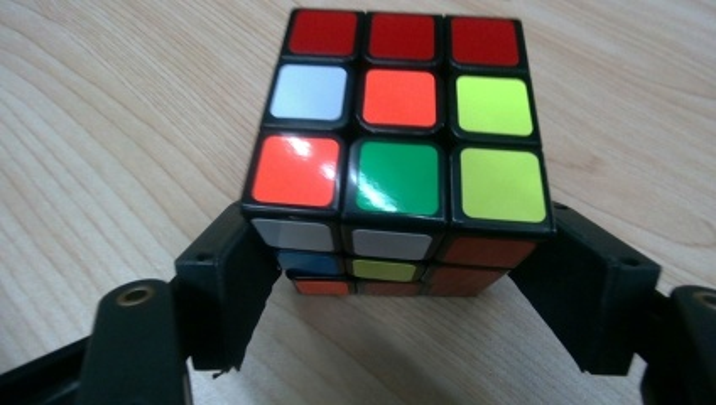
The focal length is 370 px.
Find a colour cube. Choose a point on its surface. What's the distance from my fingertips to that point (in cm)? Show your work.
Where the fingertips would meet: at (386, 223), depth ≈ 11.2 cm
Colour cube: at (395, 205), depth ≈ 5.9 cm
Ahead = object depth - fingertip depth = 5.9 - 11.2 = -5.3 cm
Right of the fingertips ≈ -0.3 cm
Down from the fingertips ≈ -0.6 cm
Straight-line distance = √(ahead² + right² + down²) = √((-5.3)² + (-0.3)² + (-0.6)²) = 5.3 cm
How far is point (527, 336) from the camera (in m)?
0.107
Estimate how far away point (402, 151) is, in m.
0.063
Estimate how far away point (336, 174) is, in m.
0.062
